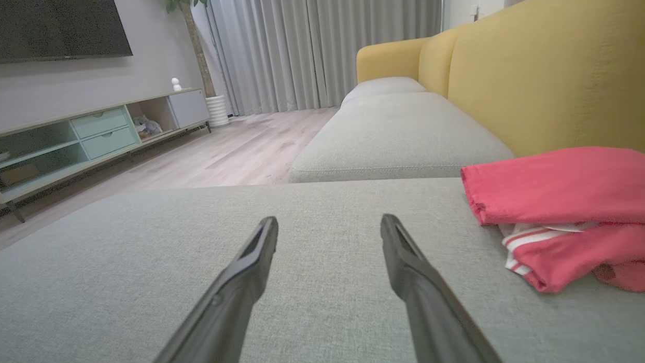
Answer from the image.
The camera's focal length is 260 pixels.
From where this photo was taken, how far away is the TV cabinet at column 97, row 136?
Approximately 182 cm.
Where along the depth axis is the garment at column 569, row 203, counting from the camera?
Approximately 21 cm.
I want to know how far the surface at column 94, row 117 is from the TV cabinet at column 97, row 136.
Approximately 13 cm.
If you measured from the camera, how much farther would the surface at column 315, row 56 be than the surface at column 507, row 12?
Approximately 263 cm.
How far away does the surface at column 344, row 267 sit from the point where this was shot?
Approximately 23 cm.
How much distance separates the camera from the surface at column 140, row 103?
Approximately 252 cm.
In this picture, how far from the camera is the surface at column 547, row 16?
Approximately 53 cm.
